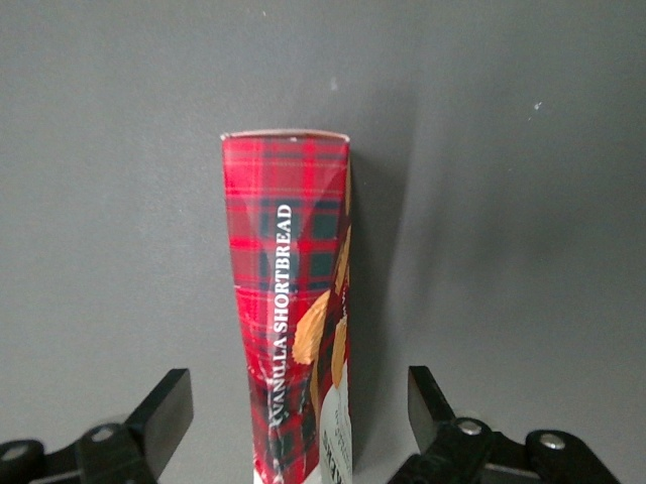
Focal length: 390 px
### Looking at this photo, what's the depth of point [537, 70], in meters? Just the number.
0.212

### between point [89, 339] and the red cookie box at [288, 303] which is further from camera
point [89, 339]

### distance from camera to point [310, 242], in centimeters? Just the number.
12.0

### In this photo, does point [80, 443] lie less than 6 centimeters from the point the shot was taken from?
no

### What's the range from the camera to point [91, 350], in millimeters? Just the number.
251

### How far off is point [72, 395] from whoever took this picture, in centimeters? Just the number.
25.7

